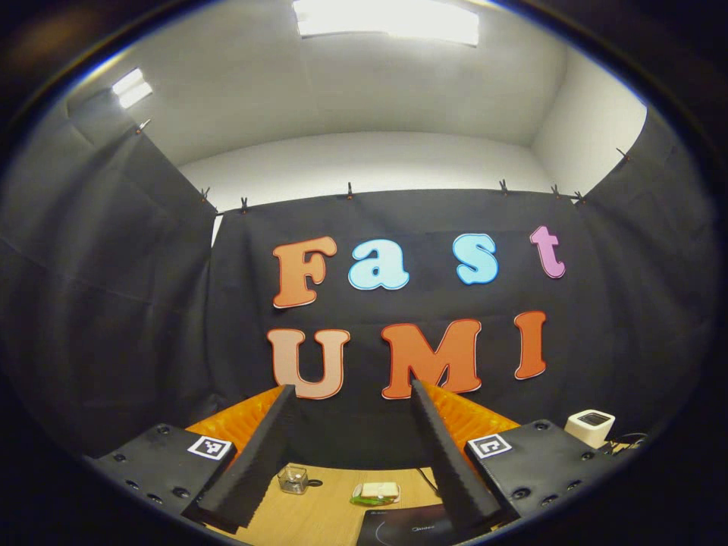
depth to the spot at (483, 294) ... 671 mm.
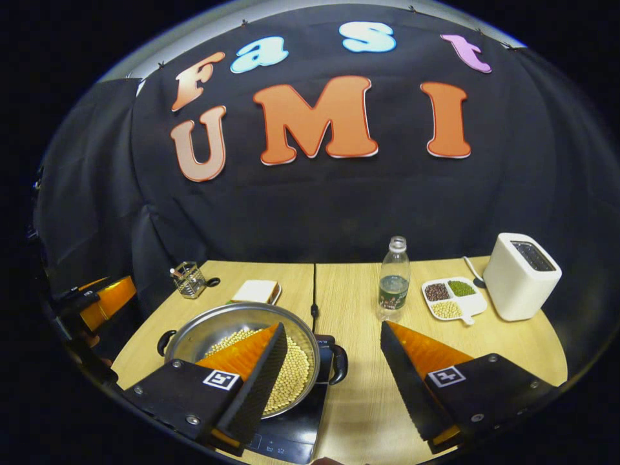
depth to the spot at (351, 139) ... 512 mm.
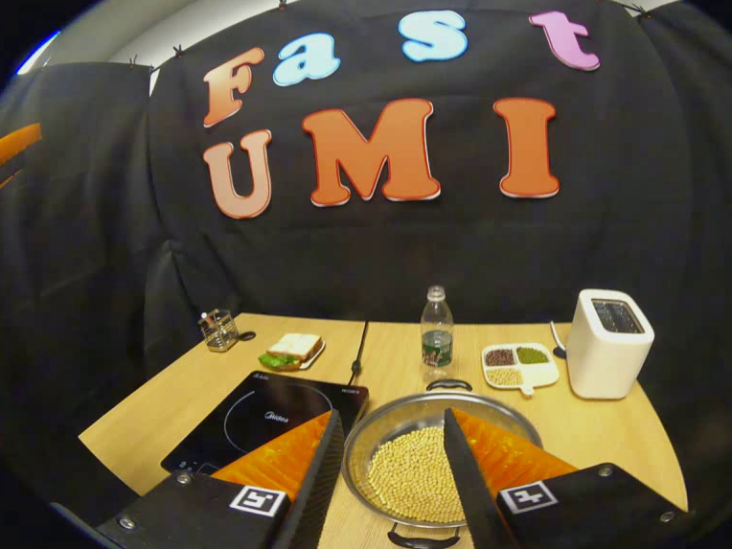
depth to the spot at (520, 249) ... 712 mm.
